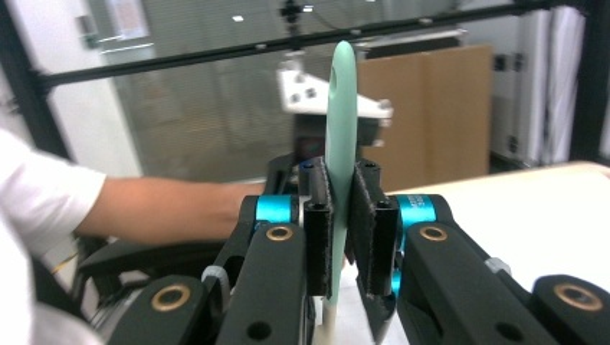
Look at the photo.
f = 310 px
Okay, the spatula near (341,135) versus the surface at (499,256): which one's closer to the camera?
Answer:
The spatula near (341,135) is in front.
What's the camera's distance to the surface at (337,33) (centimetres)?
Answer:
Around 106.7 cm.
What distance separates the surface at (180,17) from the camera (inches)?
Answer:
Around 85.6 in.
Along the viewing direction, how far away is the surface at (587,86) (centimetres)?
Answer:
Looks like 108.9 cm.
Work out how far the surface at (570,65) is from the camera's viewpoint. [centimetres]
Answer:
Its depth is about 110.1 cm.
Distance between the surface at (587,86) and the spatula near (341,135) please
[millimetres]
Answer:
It's about 1427 mm.
